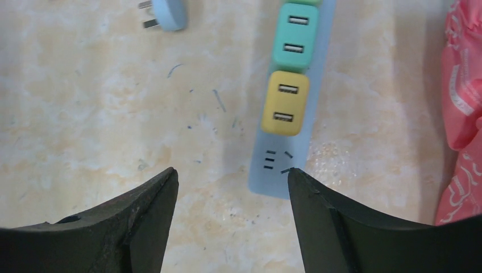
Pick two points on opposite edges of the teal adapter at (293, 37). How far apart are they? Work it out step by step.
Real span: about 2.5 cm
Edge pixels: (275, 35), (315, 41)
Apparent span = sqrt((315 - 275)^2 + (41 - 35)^2) = 40 px
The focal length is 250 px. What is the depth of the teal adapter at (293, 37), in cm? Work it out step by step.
Depth = focal length * real span / apparent span = 250 * 2.5 / 40 = 15.6 cm
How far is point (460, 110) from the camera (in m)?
0.17
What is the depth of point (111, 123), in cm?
24.8
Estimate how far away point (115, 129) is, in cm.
24.8
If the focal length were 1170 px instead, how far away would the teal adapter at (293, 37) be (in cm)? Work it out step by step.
Depth = focal length * real span / apparent span = 1170 * 2.5 / 40 = 73.1 cm
